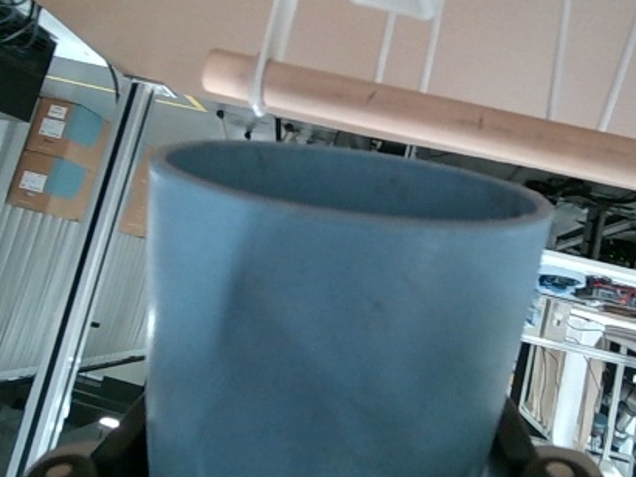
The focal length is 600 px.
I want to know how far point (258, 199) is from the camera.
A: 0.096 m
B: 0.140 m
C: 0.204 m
A
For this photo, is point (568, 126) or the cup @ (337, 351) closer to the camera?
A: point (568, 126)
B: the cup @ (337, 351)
B
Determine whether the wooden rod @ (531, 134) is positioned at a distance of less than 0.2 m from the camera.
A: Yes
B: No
A
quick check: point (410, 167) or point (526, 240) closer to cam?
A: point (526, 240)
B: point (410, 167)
A
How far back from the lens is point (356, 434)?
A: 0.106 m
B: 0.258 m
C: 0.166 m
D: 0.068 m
A
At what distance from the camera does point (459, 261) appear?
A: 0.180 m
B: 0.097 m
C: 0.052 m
B
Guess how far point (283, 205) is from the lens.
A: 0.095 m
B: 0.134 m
A
